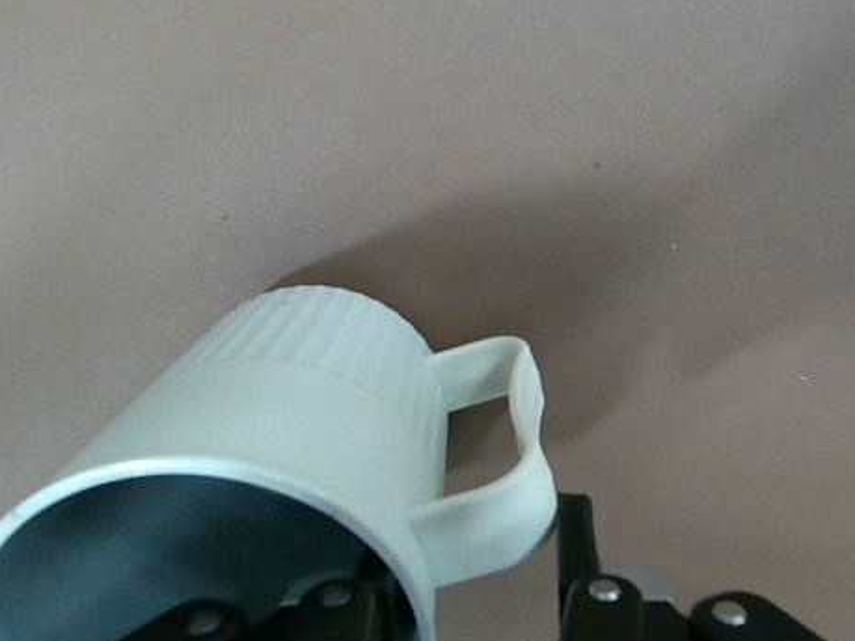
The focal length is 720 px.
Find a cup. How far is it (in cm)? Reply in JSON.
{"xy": [282, 453], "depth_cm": 12.4}
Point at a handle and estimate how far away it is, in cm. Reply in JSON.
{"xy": [477, 531], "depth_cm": 13.3}
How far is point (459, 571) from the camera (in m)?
0.134
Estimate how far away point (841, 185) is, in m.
0.206
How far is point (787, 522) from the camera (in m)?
0.238
